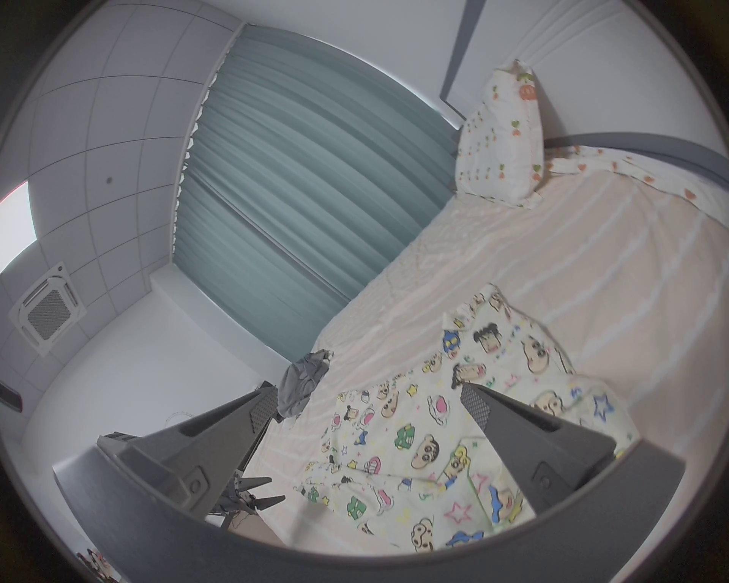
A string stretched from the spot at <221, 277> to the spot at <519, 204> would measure 9 feet.
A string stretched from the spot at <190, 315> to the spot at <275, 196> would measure 7 feet.
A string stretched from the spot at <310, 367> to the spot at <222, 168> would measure 7 feet.
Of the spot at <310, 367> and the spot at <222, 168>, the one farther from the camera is the spot at <222, 168>.
